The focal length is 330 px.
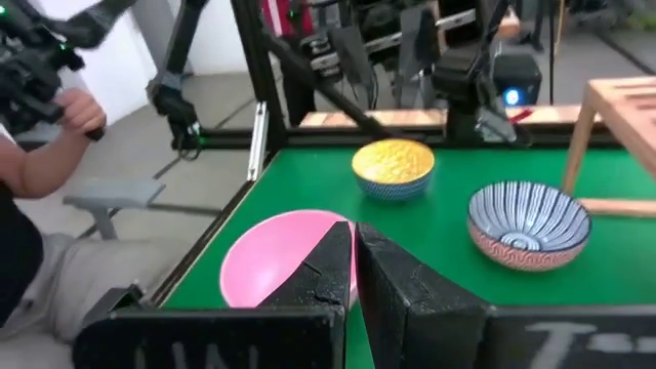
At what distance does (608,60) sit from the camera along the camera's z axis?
2920 millimetres

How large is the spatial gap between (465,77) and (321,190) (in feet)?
0.94

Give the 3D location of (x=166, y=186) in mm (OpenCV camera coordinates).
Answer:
(-1238, 15, 2568)

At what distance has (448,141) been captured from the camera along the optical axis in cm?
60.2

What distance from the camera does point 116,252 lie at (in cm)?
66.9

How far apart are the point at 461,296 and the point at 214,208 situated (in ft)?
7.44

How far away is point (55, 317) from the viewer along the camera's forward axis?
59.8 centimetres

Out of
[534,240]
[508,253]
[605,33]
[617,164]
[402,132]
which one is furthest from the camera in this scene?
[605,33]

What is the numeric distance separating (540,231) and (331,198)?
288mm

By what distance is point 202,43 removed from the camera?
3.96 metres

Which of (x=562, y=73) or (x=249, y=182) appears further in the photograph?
(x=562, y=73)

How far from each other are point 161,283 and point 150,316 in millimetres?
472

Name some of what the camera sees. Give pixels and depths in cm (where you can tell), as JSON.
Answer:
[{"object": "person", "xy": [31, 185]}, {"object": "yellow bowl", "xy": [392, 166], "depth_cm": 51.1}]

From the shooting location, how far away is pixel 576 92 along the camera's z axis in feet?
8.22

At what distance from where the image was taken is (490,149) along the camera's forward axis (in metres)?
0.58

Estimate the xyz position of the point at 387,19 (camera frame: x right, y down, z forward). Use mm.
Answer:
(61, -164, 332)

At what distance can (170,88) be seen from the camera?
2.364 ft

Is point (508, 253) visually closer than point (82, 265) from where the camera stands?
Yes
